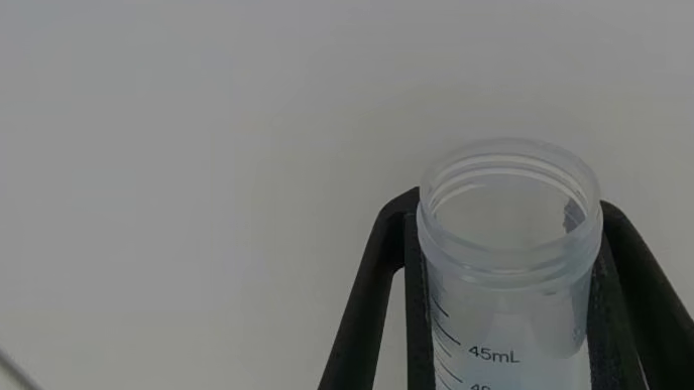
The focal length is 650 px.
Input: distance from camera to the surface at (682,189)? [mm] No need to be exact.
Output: 333 millimetres
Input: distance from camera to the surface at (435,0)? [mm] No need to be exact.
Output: 236 millimetres
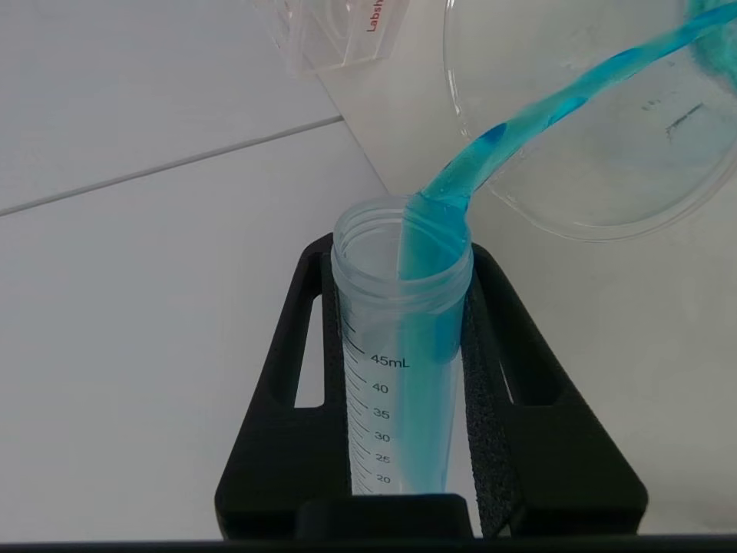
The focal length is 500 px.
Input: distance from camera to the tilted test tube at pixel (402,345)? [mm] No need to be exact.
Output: 111 millimetres
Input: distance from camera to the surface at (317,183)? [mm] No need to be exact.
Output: 405 millimetres
